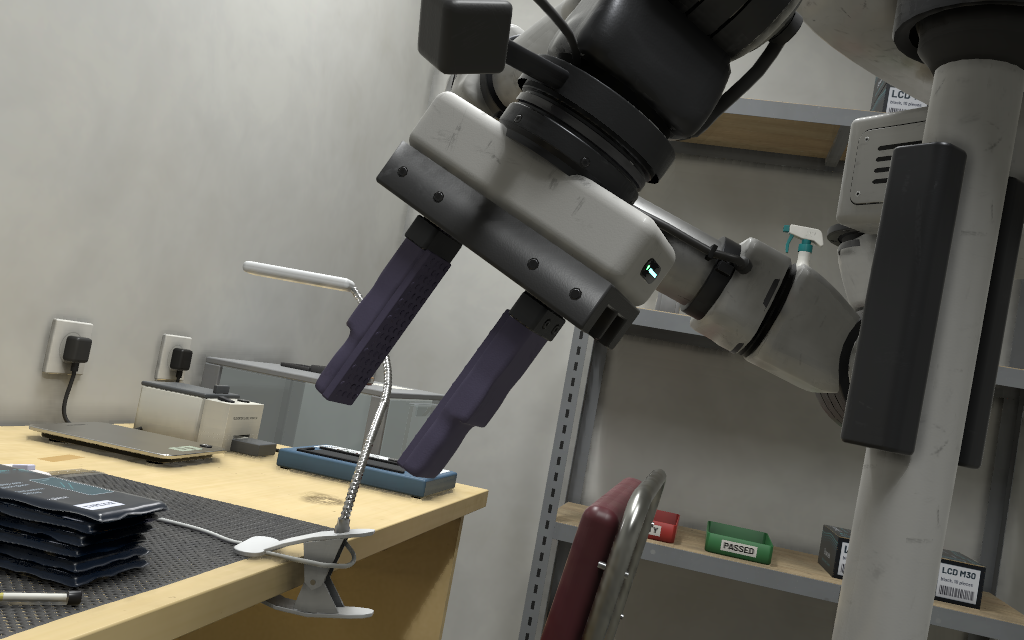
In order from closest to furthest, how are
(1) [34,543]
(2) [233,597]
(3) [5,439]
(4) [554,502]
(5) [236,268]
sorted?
(1) [34,543] → (2) [233,597] → (3) [5,439] → (5) [236,268] → (4) [554,502]

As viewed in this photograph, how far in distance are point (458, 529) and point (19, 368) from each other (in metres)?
0.722

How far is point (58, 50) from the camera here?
1.281m

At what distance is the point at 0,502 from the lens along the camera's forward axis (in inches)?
25.71

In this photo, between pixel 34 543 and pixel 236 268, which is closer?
pixel 34 543

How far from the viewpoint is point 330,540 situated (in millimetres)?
815

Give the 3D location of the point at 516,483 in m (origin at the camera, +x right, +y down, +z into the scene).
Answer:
(0.013, 0.467, 2.551)

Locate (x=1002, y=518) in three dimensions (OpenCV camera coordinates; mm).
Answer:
(1239, 501, 2254)

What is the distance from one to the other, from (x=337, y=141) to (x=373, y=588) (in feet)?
3.676

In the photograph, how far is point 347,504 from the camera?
833 mm

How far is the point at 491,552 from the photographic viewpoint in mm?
2547

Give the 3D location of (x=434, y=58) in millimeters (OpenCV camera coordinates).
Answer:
(-25, -85, 290)

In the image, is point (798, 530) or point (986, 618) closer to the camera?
point (986, 618)

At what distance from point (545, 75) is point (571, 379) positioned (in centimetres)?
182.9

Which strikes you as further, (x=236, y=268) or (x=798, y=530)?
(x=798, y=530)

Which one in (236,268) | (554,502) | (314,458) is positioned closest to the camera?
(314,458)

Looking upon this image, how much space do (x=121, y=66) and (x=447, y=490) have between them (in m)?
0.850

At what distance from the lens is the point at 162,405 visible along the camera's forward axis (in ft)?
4.694

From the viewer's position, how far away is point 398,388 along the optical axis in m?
1.903

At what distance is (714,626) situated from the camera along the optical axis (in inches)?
94.36

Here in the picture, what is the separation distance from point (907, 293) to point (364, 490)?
95.9cm

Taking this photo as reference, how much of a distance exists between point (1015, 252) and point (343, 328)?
2022 mm

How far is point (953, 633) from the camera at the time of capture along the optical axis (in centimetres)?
227.0
